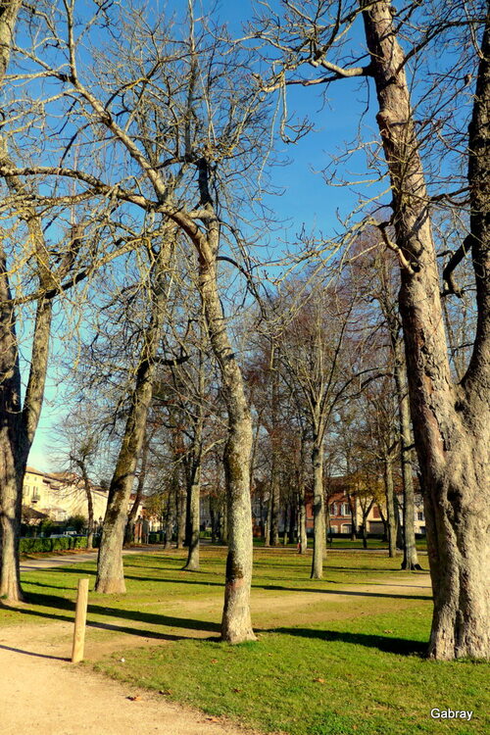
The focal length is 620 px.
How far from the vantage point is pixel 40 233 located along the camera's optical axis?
7.48 meters

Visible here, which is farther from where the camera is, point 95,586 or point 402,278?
point 95,586

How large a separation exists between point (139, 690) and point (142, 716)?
992 millimetres

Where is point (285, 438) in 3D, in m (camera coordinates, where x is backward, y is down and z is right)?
(-34.84, 4.00, 2.29)

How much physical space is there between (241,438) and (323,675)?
335cm

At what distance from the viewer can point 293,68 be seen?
818 cm

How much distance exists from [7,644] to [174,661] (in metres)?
2.87

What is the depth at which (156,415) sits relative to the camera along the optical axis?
3097 centimetres

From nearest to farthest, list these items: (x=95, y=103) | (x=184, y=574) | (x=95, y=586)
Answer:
(x=95, y=103)
(x=95, y=586)
(x=184, y=574)

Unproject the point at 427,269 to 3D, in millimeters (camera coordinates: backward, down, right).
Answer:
(-8383, -1334, 2475)

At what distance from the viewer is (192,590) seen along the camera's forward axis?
1609cm

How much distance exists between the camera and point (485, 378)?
798 cm

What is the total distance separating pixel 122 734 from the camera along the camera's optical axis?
5133 mm

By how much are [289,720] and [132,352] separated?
6.45m

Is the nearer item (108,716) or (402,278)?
(108,716)

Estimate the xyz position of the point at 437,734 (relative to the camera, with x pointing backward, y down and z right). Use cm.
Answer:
(-511, 303, 159)

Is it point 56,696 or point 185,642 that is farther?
point 185,642

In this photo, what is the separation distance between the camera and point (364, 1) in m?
8.45

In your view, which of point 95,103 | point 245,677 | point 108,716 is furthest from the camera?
point 95,103

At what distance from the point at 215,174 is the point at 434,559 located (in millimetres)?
6755

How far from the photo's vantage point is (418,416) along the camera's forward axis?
802 centimetres

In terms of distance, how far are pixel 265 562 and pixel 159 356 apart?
1512 centimetres

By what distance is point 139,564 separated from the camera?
25281 mm
